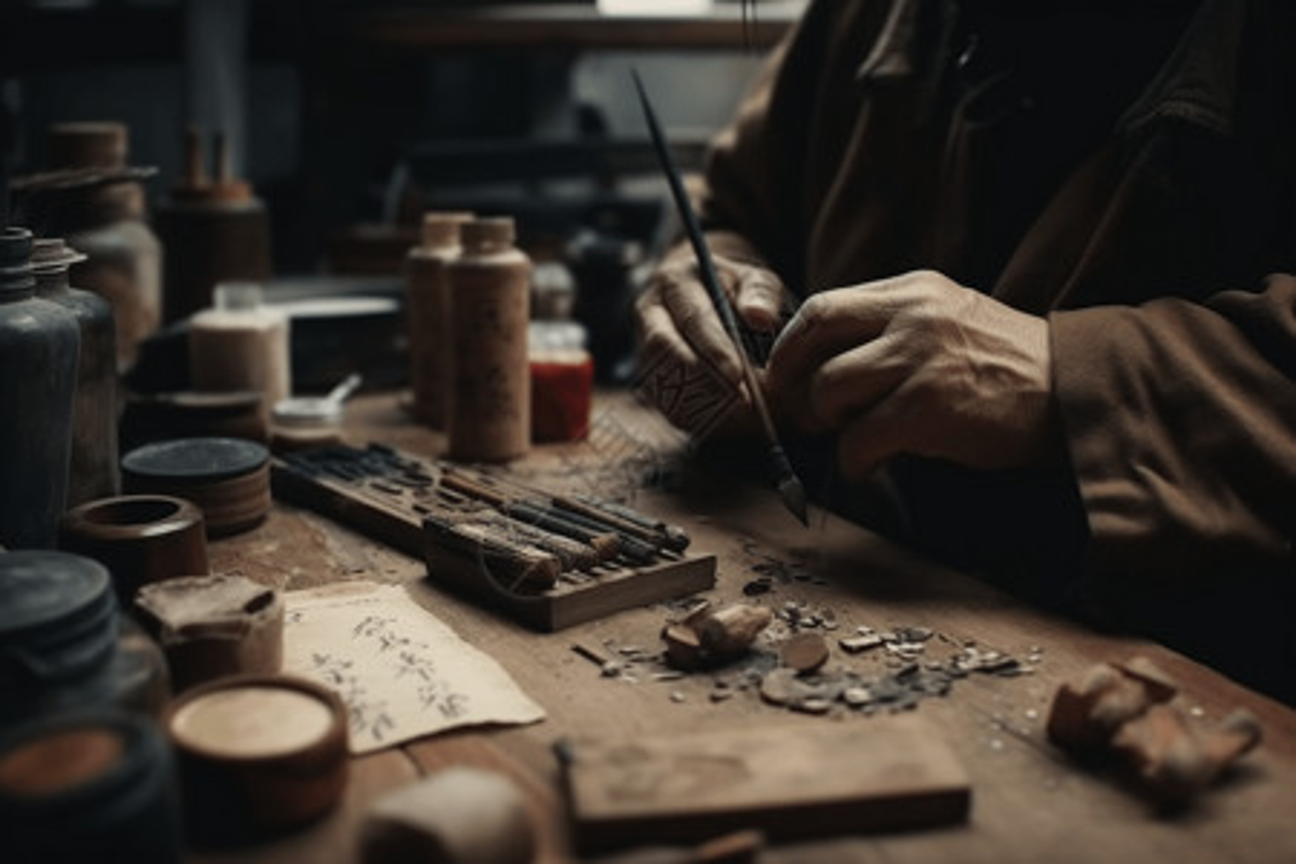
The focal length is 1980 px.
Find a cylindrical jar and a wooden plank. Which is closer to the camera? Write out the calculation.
Cylindrical jar: pixel (90, 375), depth: about 85.5 cm
Wooden plank: pixel (761, 781), depth: about 66.6 cm
Depths: 66.6 < 85.5
Closer to the camera: wooden plank
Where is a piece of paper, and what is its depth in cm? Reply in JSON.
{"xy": [396, 663], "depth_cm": 76.6}
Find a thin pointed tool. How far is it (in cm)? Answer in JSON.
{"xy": [724, 309], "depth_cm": 92.8}
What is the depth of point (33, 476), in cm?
79.5
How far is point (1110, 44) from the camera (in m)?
0.951
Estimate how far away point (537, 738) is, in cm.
71.6
